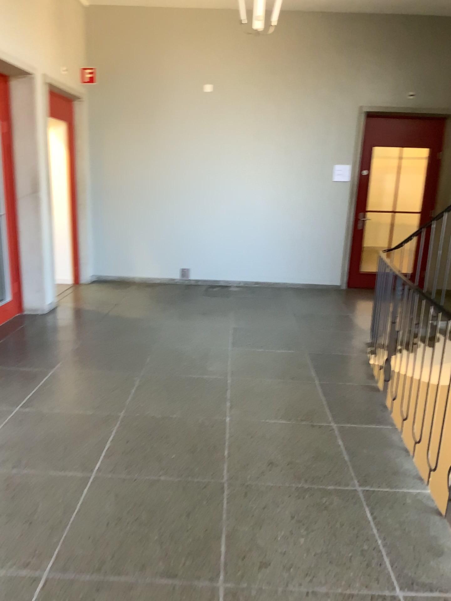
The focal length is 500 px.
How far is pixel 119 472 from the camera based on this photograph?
2594 mm

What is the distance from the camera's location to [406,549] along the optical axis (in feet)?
7.00

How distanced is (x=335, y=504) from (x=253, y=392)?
1280 millimetres

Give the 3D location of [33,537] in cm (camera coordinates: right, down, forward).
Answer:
(-81, 103, 211)

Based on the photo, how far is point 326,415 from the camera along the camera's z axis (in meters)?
3.28

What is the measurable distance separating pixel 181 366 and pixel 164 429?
39.9 inches

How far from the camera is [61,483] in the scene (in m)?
2.47

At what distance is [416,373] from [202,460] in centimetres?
145

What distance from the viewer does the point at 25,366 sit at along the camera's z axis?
386 cm

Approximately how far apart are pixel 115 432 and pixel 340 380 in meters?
1.78

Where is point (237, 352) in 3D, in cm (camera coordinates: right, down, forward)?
(11, 51, 436)

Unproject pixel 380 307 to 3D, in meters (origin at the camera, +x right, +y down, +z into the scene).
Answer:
(1.11, 0.10, 3.54)

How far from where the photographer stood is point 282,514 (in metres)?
2.32

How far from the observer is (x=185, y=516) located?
228 centimetres

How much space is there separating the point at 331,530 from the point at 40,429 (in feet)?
5.75

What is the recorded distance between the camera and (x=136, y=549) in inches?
81.5

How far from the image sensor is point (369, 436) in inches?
119

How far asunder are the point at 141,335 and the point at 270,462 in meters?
2.27
